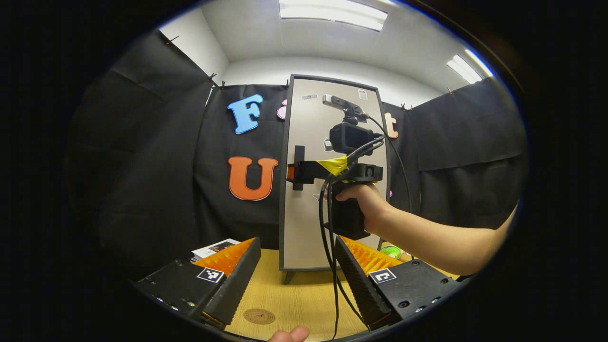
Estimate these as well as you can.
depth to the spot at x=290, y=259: 424 millimeters.
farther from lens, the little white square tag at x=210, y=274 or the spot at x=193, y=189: The spot at x=193, y=189.
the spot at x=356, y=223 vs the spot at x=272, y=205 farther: The spot at x=272, y=205.
